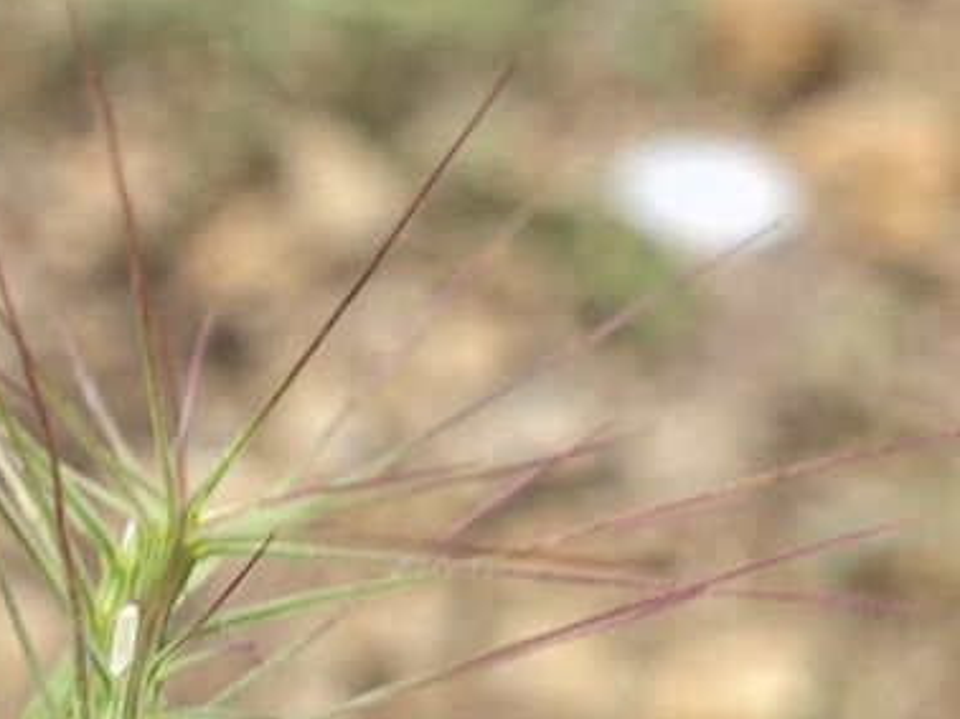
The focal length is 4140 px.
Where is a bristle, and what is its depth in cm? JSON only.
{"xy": [138, 283], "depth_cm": 16.1}
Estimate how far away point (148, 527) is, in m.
0.169
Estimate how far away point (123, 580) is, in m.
0.169
